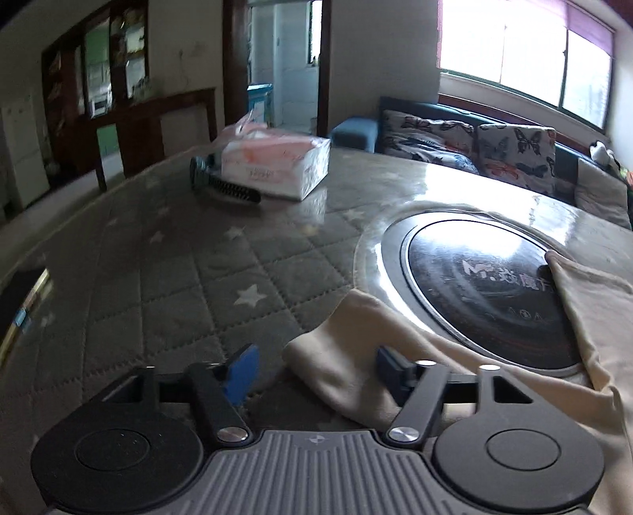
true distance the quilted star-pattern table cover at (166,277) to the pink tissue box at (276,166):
17.8 cm.
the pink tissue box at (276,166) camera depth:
31.7 cm.
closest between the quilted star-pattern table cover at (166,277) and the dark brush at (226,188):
The quilted star-pattern table cover.
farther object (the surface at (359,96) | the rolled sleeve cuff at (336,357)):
The surface at (359,96).
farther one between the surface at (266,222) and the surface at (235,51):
The surface at (235,51).
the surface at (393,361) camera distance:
12.0 cm.
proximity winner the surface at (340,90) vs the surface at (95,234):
The surface at (95,234).
